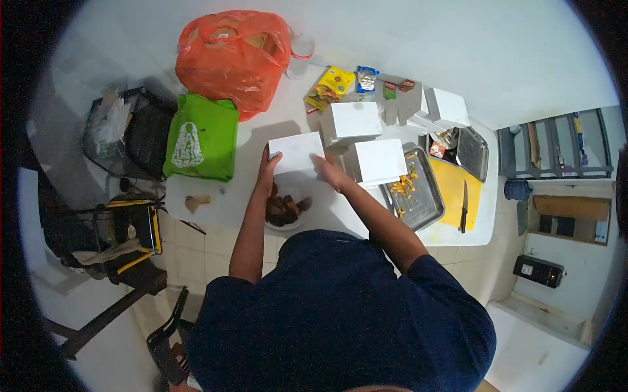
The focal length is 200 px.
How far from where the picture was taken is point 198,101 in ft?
1.793

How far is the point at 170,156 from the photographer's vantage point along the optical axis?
53.7cm

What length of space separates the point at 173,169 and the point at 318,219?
0.562 m

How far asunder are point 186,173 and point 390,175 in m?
0.688

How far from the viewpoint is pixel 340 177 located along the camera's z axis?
53.2 centimetres

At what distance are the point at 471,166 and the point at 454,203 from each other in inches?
9.30

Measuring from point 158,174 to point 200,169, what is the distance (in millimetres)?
574

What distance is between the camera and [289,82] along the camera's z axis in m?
0.722

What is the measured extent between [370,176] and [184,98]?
2.314ft

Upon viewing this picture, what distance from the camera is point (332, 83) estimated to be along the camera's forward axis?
736 mm

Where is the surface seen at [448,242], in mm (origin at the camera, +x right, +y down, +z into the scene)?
(607, 234, 841)

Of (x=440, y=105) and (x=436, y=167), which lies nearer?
(x=440, y=105)

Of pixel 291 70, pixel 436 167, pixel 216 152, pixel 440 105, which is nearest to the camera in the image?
pixel 440 105

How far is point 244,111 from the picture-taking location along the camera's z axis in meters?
0.660

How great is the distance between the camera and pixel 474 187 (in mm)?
893

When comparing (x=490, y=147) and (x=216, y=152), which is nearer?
(x=216, y=152)

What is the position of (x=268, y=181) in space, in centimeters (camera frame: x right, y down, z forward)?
(-15.8, -3.8, 53.7)

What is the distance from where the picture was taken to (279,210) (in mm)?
712

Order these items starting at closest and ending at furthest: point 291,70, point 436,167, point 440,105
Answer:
point 440,105 → point 291,70 → point 436,167

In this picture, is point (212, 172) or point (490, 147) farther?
point (490, 147)

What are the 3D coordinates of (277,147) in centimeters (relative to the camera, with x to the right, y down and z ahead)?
(-14.6, -14.4, 58.9)

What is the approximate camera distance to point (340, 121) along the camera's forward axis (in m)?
0.617

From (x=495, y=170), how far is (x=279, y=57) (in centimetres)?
134.7
